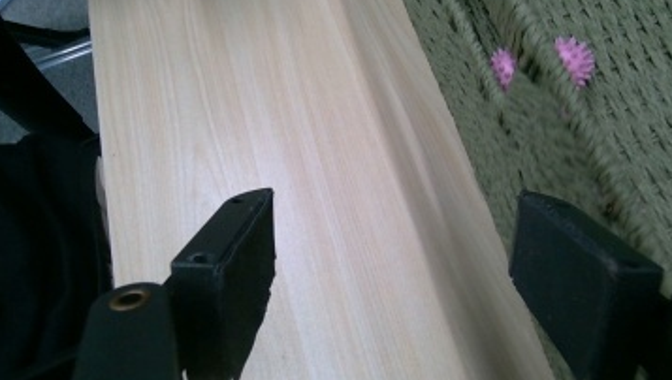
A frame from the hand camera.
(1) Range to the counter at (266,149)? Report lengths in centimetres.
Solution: The depth is 27.2 cm.
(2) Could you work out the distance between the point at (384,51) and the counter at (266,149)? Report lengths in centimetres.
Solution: Straight line: 10.4 cm.
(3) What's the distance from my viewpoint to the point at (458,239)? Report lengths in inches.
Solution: About 9.0 in.
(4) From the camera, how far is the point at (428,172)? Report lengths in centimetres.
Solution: Somewhere near 24.4 cm.
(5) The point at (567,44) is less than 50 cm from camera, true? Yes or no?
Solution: Yes.
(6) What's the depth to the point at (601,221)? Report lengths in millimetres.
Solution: Around 95 mm.
